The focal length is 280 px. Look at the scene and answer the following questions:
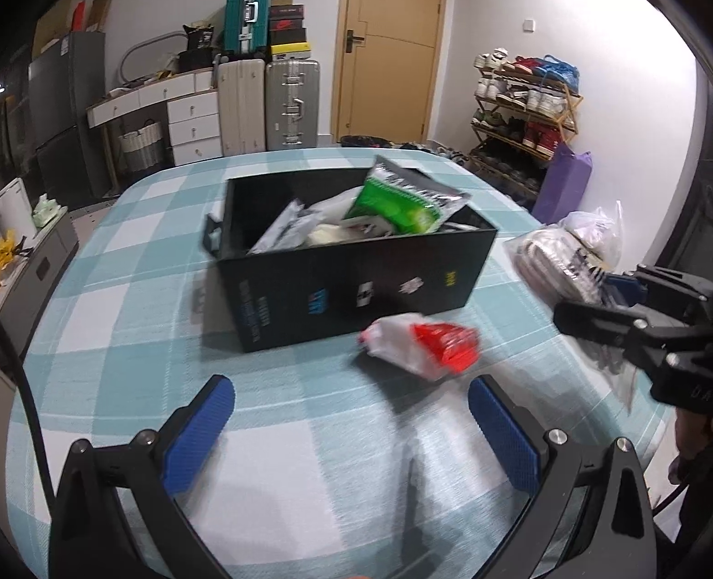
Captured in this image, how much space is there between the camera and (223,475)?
109 mm

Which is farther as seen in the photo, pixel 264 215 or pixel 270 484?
pixel 264 215

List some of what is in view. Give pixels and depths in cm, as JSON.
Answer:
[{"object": "red packet", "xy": [422, 346], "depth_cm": 14.0}]

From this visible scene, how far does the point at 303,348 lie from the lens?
0.176 meters

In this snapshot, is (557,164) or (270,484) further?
(557,164)

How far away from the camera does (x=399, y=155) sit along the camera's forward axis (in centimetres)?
54.5

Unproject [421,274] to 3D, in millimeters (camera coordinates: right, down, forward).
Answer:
(41, -9, 173)

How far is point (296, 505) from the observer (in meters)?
0.104

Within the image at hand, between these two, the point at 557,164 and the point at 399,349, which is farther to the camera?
the point at 557,164

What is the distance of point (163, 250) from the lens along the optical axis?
0.240 m

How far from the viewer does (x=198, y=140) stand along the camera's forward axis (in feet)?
4.704

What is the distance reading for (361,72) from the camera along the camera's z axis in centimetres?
179.9

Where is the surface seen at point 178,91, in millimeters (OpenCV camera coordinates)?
(-1094, -1245, 1146)

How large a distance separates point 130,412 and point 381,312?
0.181 metres

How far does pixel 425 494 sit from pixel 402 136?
2726mm

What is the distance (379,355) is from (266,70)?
74.03 inches

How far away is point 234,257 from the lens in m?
0.121

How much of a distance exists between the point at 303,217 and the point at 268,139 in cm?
180.2
